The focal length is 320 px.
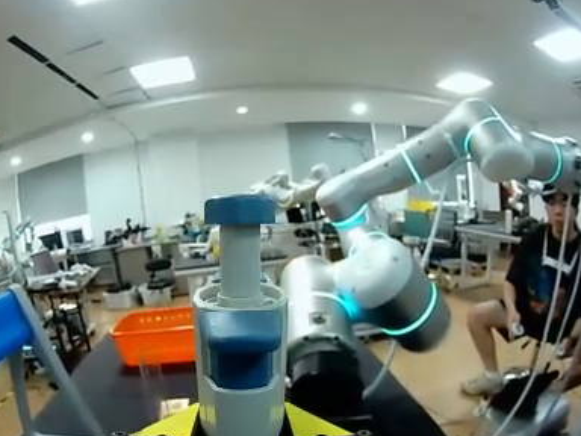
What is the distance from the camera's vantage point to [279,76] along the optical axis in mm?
3709

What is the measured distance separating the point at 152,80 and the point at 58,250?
145.51 inches

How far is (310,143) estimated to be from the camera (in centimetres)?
572.3

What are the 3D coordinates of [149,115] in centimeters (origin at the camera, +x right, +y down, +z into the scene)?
(-185.1, -149.1, 398.1)

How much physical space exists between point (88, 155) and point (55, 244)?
1754 mm

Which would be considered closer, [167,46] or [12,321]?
[12,321]

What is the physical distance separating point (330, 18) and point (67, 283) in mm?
2889

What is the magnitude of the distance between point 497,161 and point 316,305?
0.498 metres

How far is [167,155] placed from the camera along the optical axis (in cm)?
514.3

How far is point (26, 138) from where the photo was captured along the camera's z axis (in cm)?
318.1

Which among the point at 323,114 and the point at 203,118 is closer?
the point at 203,118

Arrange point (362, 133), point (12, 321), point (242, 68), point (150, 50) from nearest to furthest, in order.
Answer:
point (12, 321) < point (150, 50) < point (242, 68) < point (362, 133)

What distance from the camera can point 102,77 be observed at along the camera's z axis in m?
2.646

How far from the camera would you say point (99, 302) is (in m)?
3.893

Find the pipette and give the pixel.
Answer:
(239, 392)

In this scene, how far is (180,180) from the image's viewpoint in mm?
5204

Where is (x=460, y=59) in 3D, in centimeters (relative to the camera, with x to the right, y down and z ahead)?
(198.4, -190.5, 300.6)

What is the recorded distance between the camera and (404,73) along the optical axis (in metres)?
3.649
